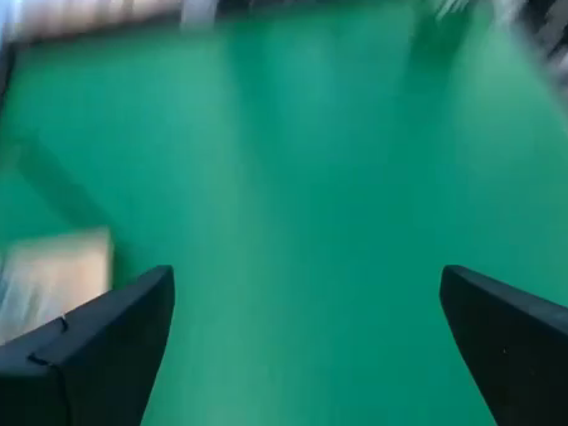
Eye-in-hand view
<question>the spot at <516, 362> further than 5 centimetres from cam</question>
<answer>yes</answer>
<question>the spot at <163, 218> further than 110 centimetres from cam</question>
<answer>no</answer>
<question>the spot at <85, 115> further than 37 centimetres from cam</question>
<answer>yes</answer>
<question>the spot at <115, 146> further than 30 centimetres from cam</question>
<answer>yes</answer>
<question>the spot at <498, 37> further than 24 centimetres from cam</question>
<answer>yes</answer>
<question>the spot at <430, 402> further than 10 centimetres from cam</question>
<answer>yes</answer>
